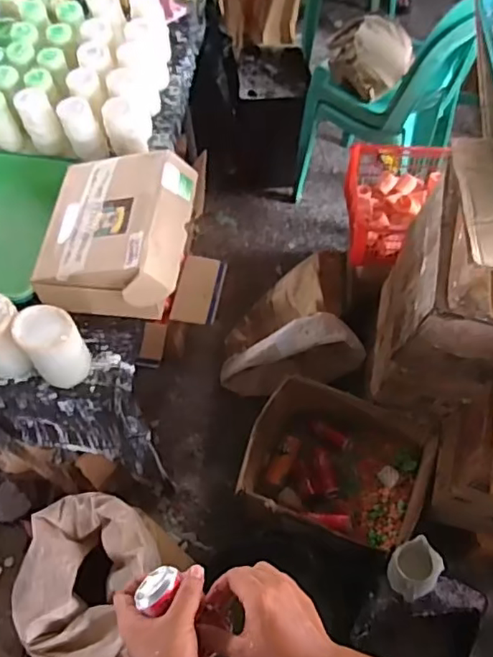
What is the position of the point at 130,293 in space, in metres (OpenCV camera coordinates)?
(-0.173, -0.042, 0.917)

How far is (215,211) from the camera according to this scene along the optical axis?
6.536 ft

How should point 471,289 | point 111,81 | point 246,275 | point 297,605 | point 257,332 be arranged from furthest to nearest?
point 246,275, point 257,332, point 111,81, point 471,289, point 297,605

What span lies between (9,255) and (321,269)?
78.7cm

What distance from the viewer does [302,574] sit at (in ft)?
3.675

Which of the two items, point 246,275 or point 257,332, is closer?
point 257,332

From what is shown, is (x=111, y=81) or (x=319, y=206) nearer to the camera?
(x=111, y=81)

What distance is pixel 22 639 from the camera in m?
1.043

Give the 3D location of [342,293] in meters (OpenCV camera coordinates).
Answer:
(0.289, -0.085, 1.691)

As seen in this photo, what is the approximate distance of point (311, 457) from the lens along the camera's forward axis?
1460 millimetres

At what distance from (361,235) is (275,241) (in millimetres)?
468

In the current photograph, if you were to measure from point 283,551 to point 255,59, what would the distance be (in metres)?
1.434

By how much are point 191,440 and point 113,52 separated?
905mm

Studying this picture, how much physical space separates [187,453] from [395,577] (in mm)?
735

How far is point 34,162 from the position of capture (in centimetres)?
116.4

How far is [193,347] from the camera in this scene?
5.512ft

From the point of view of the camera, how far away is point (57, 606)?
3.436 feet

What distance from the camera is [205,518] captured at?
145.7 cm

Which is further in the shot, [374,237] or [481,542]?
[374,237]

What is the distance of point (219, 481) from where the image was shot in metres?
1.520

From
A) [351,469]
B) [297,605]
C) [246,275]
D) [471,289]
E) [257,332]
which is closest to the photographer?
[297,605]

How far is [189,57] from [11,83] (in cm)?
38.0

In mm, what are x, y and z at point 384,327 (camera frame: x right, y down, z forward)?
(346, 9, 1406)
